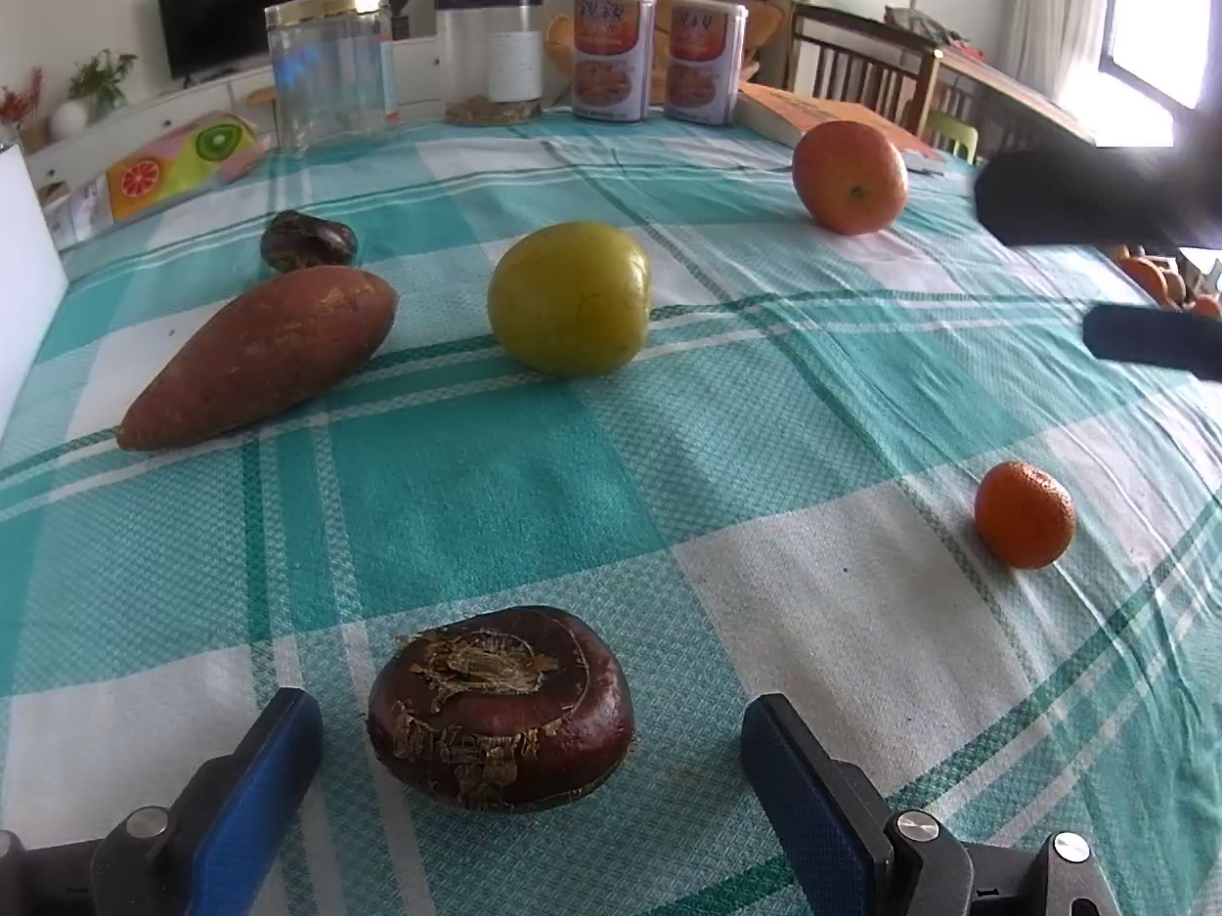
Q1. As the camera sees it, on which side, left or right, is the dark brown round fruit at x=510, y=709 free to be touched without a sideways swipe also catching the sweet potato?
A1. right

Q2. To find the sweet potato in a copy of this photo flipped top-to-bottom, should you look on the right or left?
A2. left

Q3. If you pan a magnifier upward starting at the photo's bottom edge, which of the sweet potato or the little orange at x=1025, y=519 does it pass over first?
A3. the little orange

Q4. Drag the little orange at x=1025, y=519 horizontally toward the nearest side edge of the frame. Which of its sides is at the front, right or left?
A4. right

Q5. First claim: the sweet potato is nearer the camera than the dark brown round fruit at x=510, y=709. Second claim: the dark brown round fruit at x=510, y=709 is nearer the camera than the sweet potato. Which is true, the second claim or the first claim?
A5. the second claim

